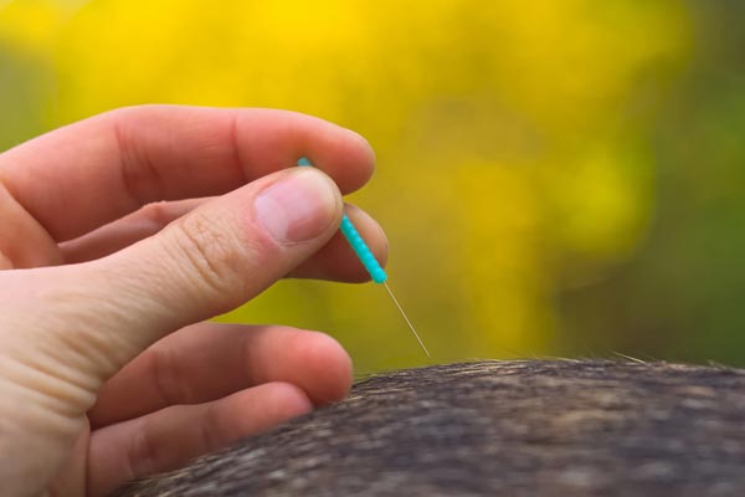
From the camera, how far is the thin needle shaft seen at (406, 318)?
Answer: 29.6cm
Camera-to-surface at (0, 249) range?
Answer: 29.0cm
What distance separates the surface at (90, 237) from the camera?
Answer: 31.2cm
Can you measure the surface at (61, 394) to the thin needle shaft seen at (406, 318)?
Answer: 9.3cm
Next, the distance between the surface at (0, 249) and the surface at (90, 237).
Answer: 2.7cm
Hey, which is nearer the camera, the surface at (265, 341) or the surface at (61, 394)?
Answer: the surface at (61, 394)
